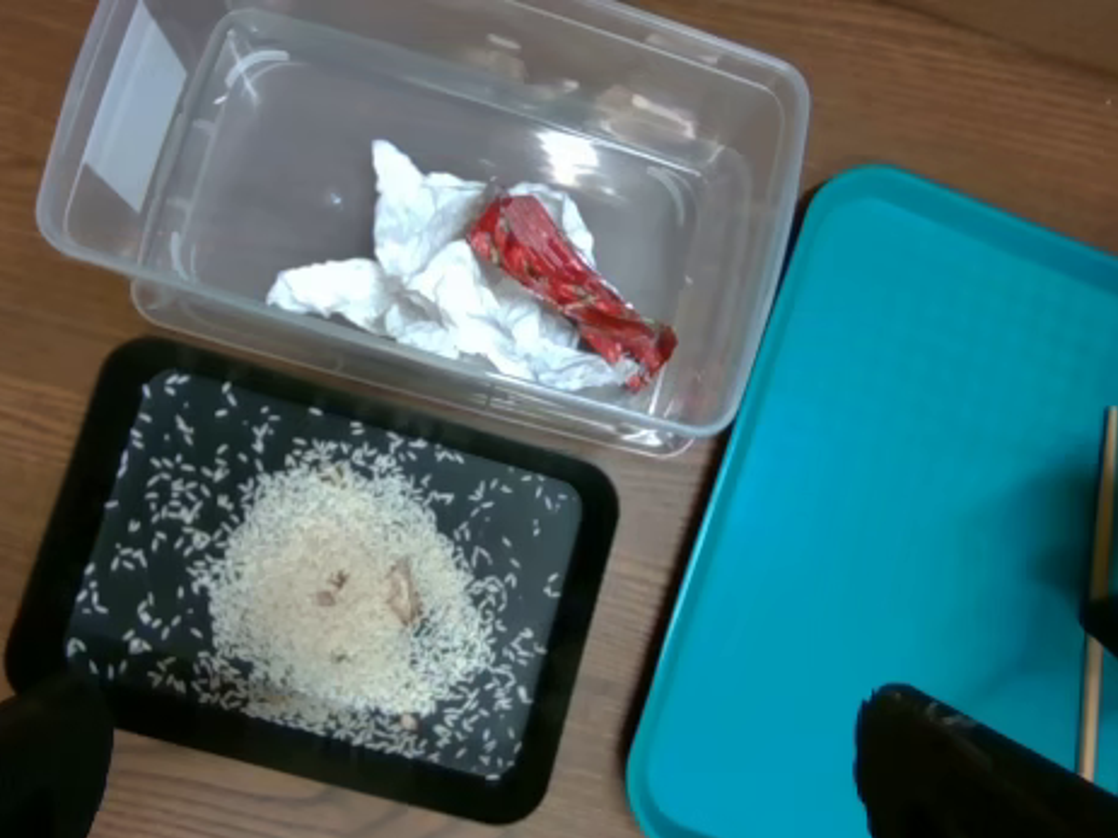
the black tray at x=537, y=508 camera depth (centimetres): 43.7
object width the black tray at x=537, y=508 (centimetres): 19.9
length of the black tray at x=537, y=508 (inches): 11.3
